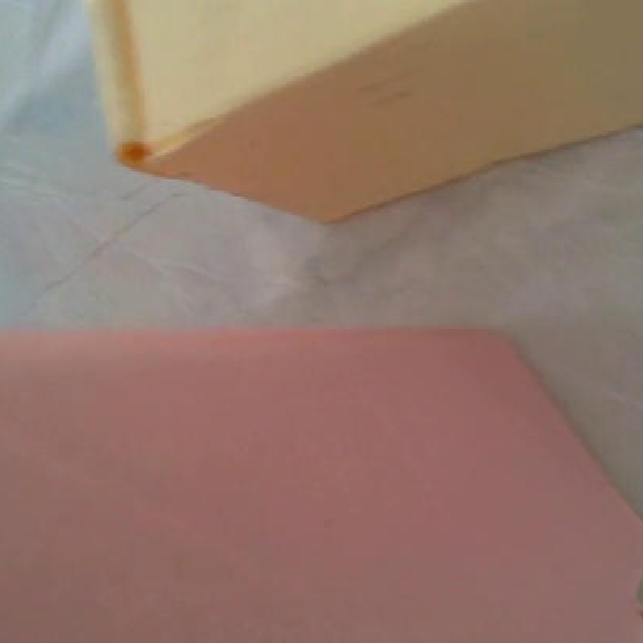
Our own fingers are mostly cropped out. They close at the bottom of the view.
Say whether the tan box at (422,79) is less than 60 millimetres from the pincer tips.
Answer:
no
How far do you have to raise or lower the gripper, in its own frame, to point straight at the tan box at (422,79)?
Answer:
72 millimetres up
